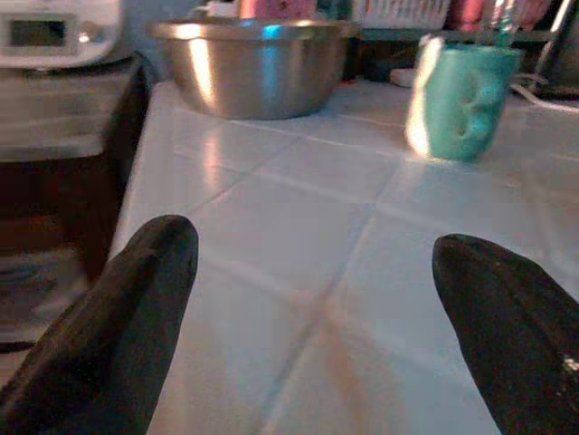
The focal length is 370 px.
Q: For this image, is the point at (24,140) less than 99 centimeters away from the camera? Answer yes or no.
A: Yes.
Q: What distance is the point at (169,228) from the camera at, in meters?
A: 0.088 meters.
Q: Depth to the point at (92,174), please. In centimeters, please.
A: 39.4 centimeters.
